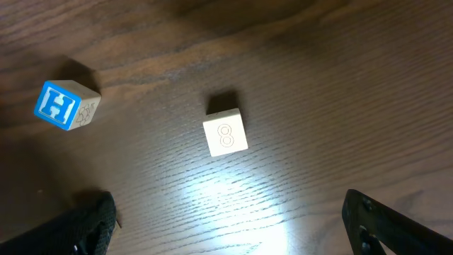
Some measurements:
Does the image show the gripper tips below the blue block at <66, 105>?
Yes.

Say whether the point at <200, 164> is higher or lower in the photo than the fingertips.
The point at <200, 164> is higher in the photo.

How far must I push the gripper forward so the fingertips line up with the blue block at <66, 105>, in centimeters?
That'd be 9.5 centimeters.

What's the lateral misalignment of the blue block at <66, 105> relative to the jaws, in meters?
It comes to 0.123 meters to the left.

